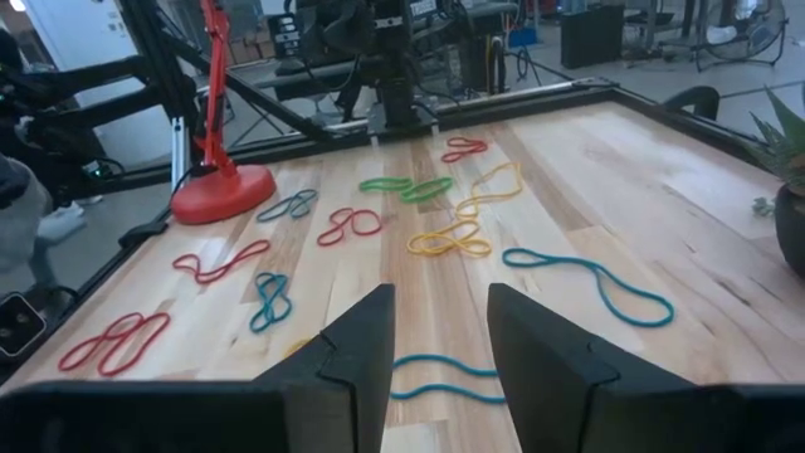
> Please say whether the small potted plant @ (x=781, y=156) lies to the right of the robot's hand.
Yes
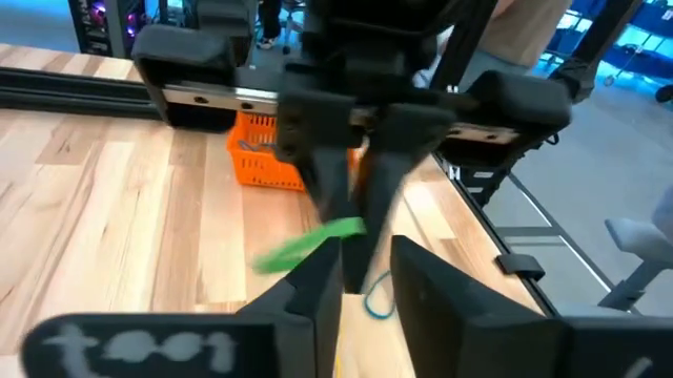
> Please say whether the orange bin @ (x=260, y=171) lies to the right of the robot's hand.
No
